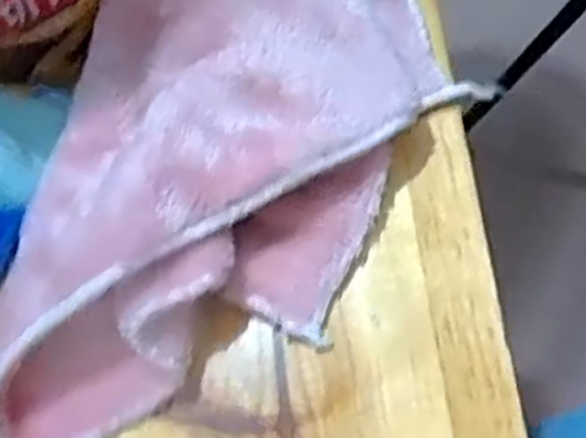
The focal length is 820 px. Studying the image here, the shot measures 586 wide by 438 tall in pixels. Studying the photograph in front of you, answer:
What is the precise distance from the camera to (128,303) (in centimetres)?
28.8

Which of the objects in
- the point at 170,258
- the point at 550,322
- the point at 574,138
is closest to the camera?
the point at 170,258

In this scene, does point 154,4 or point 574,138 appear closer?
point 154,4

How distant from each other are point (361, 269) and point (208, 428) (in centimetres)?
8.3

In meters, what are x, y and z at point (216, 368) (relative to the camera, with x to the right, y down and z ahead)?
(-0.028, 0.056, 0.307)

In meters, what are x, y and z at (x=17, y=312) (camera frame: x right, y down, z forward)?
(-0.094, 0.032, 0.287)

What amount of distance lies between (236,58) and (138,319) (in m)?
0.10

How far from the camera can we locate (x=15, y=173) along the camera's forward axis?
0.32 m

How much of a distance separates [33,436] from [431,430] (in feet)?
0.47

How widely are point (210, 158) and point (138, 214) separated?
0.03m

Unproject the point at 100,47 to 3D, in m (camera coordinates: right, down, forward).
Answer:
(-0.076, -0.068, 0.332)

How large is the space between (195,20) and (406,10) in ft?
0.29

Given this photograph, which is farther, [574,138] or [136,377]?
[574,138]

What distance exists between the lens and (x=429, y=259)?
0.31 metres

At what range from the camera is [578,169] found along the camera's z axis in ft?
3.00

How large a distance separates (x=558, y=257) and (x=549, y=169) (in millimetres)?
106

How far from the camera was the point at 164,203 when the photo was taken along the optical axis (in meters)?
0.29

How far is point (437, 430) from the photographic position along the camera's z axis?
0.29 m

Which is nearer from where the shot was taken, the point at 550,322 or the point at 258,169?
the point at 258,169

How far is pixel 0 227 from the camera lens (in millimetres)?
314

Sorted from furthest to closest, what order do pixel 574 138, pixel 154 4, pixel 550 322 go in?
pixel 574 138
pixel 550 322
pixel 154 4

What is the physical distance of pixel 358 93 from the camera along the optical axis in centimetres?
30.8

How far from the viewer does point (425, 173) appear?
331 millimetres
